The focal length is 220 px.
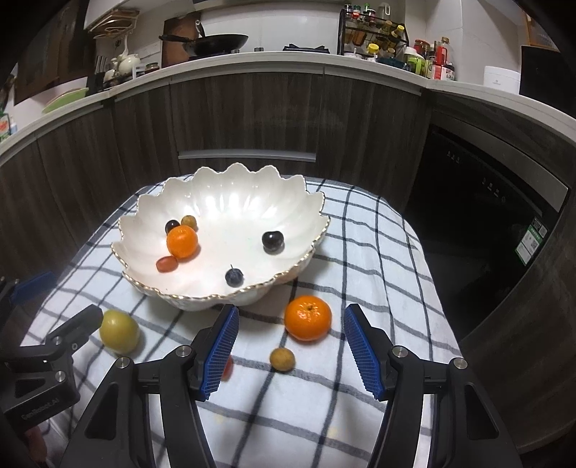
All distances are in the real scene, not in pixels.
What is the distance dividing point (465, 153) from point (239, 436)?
2.332 ft

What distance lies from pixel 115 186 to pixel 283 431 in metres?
1.208

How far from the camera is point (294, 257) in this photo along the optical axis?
0.267 meters

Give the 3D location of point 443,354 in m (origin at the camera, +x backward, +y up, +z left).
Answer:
(-0.179, -0.115, -0.164)

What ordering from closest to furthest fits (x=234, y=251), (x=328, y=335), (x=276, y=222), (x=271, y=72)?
(x=328, y=335) < (x=234, y=251) < (x=276, y=222) < (x=271, y=72)

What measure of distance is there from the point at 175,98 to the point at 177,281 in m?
0.805

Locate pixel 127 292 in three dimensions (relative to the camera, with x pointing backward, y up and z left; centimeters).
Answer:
(-23.1, -5.9, 21.7)

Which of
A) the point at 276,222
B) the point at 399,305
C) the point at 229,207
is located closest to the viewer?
the point at 399,305

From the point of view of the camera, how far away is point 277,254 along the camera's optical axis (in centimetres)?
29.1

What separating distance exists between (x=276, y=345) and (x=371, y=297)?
0.123 m

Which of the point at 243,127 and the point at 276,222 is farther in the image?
the point at 243,127

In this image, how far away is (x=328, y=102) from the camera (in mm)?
636

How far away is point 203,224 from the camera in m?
0.334

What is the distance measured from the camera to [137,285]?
166 millimetres

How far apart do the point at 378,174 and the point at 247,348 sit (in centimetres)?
81.1

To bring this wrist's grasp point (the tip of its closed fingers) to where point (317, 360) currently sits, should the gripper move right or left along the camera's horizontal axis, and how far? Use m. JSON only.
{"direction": "right", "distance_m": 0.023}

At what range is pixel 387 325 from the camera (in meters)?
0.206

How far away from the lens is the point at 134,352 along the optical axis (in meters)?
0.174

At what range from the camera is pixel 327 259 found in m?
0.295

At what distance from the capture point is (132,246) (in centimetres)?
23.7

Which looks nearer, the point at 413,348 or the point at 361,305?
the point at 413,348

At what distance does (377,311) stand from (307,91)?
0.718m

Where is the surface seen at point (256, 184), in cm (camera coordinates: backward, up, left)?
(-36.7, 11.0, 6.1)

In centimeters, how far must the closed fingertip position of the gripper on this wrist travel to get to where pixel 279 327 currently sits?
10.2

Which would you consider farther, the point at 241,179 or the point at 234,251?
the point at 241,179

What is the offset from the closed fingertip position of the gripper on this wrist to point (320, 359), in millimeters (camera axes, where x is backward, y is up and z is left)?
(-62, -69, -26)

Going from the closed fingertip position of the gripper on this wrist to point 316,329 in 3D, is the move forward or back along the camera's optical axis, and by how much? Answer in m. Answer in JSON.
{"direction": "forward", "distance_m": 0.063}
